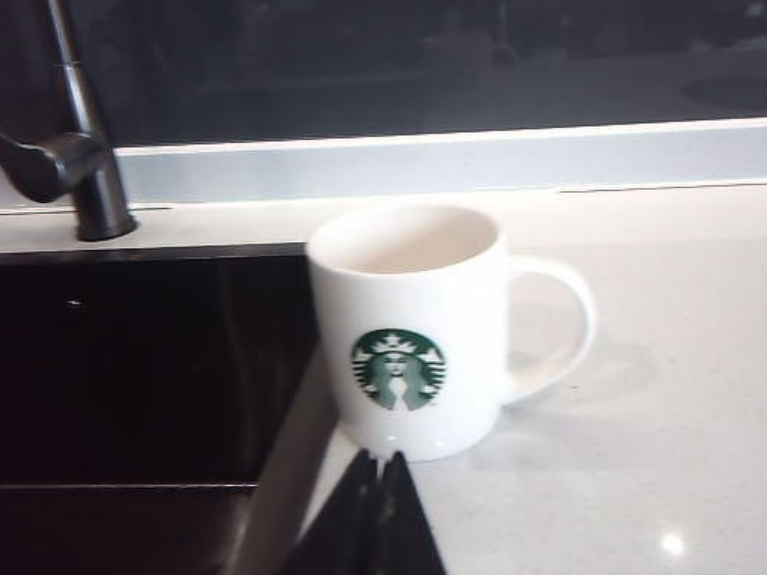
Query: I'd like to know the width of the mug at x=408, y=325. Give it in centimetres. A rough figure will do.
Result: 12cm.
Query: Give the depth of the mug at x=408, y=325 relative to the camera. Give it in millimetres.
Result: 269mm.
